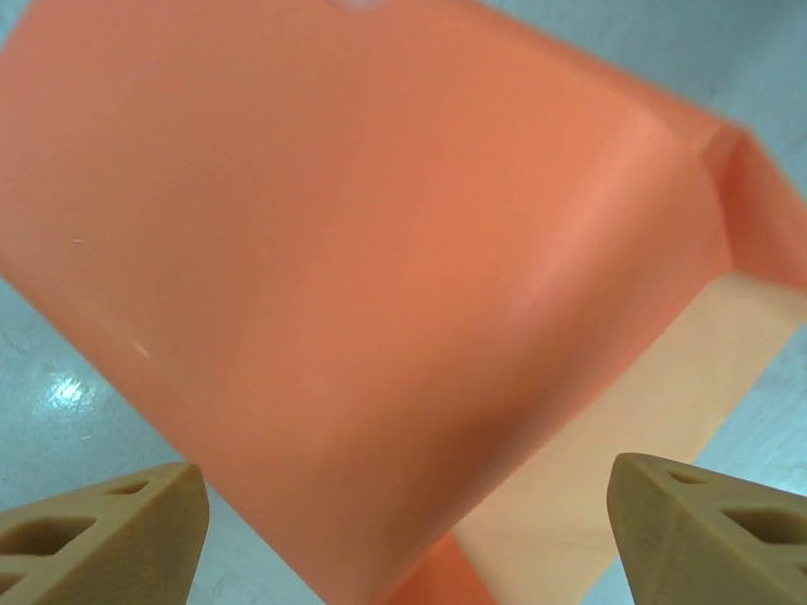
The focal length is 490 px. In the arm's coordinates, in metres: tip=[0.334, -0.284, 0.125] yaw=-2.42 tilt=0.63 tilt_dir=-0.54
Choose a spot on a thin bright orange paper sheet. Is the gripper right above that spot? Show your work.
Thin bright orange paper sheet: pixel (359, 246)
Going straight down, the gripper lands at: (426, 455)
Gap right in the picture ≈ -0.015 m
Gap up in the picture ≈ 0.052 m
Picture right, in the arm's axes = (cos(yaw), sin(yaw)) = (cos(-2.42), sin(-2.42)) = (-0.751, -0.661)
Picture up, in the arm's axes = (-sin(yaw), cos(yaw)) = (0.661, -0.751)
Move = gap right * picture right + gap up * picture up = -0.015 * (-0.751, -0.661) + 0.052 * (0.661, -0.751) = (0.046, -0.029) m
New position = tip + move = (0.334, -0.284) + (0.046, -0.029) = (0.380, -0.313) m
Distance to move = sqrt(0.046^2 + (-0.029)^2) = 0.054 m
Lined up (within 0.02 m)? 0.054 >= 0.02, so no
